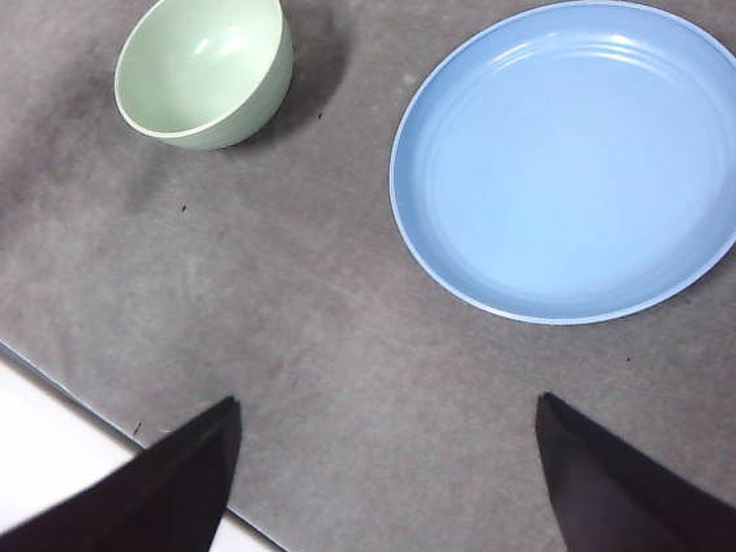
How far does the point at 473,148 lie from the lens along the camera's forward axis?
1.218 feet

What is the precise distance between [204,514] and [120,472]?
0.019m

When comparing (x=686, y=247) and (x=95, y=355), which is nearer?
(x=686, y=247)

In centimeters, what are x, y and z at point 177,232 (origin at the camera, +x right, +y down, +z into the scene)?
(-14.0, -3.2, 44.3)

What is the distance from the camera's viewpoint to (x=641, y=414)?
0.295m

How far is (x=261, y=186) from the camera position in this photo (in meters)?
0.429

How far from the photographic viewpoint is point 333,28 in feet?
1.493

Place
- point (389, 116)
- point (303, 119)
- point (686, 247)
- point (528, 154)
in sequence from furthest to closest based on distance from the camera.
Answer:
point (303, 119)
point (389, 116)
point (528, 154)
point (686, 247)

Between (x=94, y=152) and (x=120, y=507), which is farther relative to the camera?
(x=94, y=152)

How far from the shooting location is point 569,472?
10.2 centimetres

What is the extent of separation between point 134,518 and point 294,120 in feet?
1.268

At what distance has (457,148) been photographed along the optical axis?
1.228ft

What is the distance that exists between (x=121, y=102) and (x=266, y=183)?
116mm

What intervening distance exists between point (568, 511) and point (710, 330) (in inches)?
9.29

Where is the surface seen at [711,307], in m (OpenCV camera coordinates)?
(0.175, 0.016, 0.299)

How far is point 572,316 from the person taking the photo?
0.303m

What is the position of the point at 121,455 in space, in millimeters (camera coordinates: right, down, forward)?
(-161, 117, 396)

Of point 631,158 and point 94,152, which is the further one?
point 94,152

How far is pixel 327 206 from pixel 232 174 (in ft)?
0.285

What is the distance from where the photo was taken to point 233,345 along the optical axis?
39.3 cm

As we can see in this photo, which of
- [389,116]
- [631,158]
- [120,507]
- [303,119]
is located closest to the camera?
[120,507]

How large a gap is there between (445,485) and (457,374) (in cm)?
5.9

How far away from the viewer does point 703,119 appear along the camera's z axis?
12.70 inches
